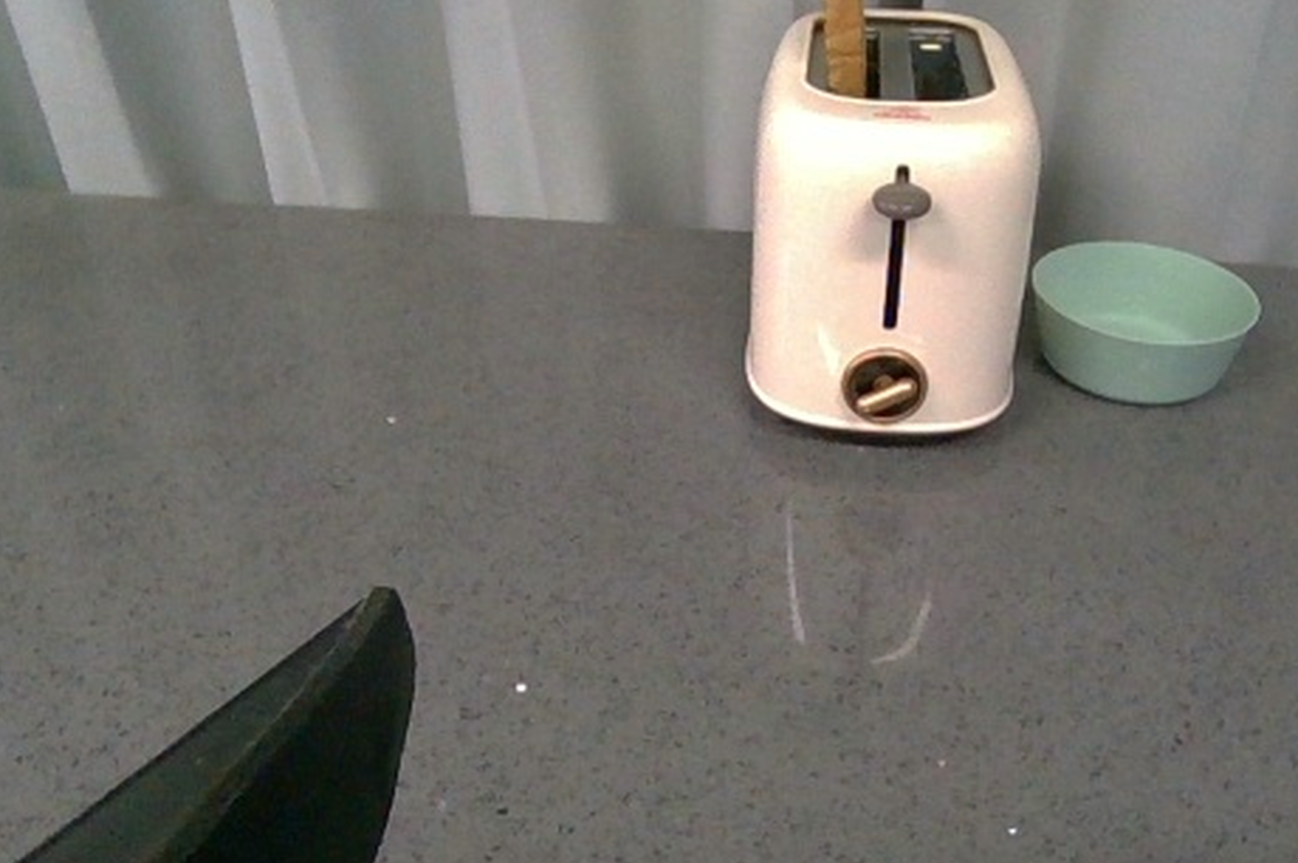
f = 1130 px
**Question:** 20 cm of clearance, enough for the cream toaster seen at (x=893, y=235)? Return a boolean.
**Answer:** True

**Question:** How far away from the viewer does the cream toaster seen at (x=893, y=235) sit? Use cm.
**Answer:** 48.3

